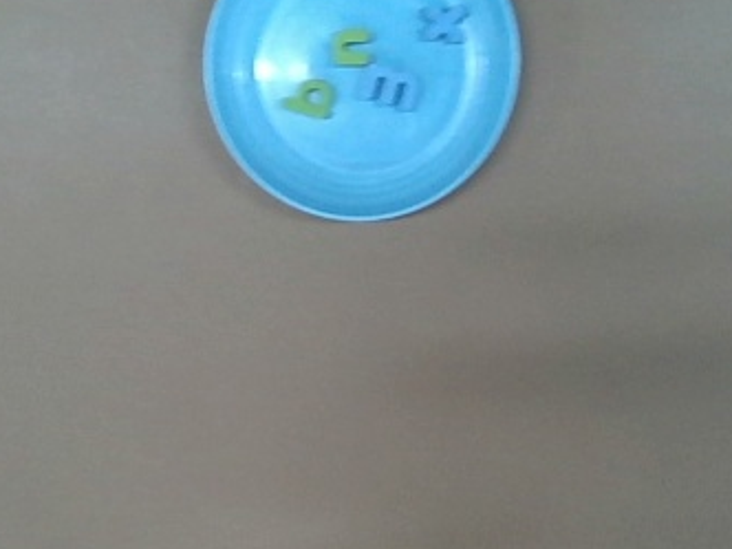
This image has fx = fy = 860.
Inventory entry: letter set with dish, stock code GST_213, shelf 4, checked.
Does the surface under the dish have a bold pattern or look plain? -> It looks plain.
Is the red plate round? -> It's round, but it's blue, not red.
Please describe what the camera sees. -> A round blue plate sits at the top of the view on a plain brownish surface, with its upper edge cut off by the frame. Four small letter-shaped pieces lie on it, two yellow-green and two bluish. The rest of the surface is empty.
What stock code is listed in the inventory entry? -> GST_213
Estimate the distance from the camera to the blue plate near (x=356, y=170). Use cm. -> 57.7
